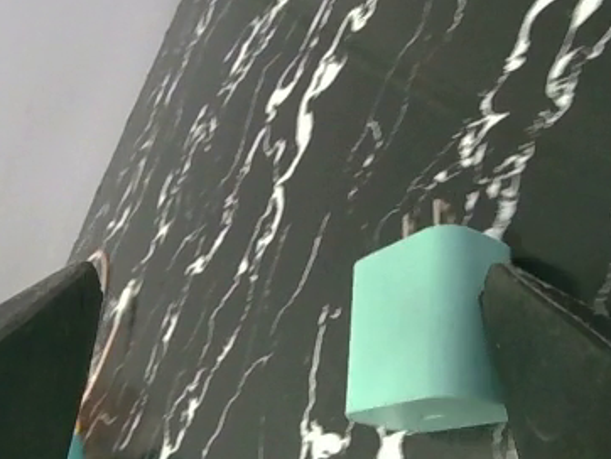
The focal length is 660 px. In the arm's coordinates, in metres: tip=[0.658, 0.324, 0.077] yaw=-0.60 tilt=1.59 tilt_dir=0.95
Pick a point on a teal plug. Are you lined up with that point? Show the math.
Teal plug: at (421, 373)
Spot straight below the gripper: (375, 306)
Error right in the picture ≈ 0.009 m
Error up in the picture ≈ -0.020 m
Picture right, in the arm's axes = (cos(yaw), sin(yaw)) = (cos(-0.60), sin(-0.60)) = (0.825, -0.565)
Picture up, in the arm's axes = (-sin(yaw), cos(yaw)) = (0.565, 0.825)
Move = error right × picture right + error up × picture up = 0.009 × (0.825, -0.565) + (-0.020) × (0.565, 0.825) = (-0.004, -0.022) m
Goal = tip + move = (0.658, 0.324) + (-0.004, -0.022) = (0.654, 0.302) m
Distance to move = √((-0.004)² + (-0.022)²) = 0.022 m
Lined up (within 0.02 m)? 0.022 ≥ 0.02, so no
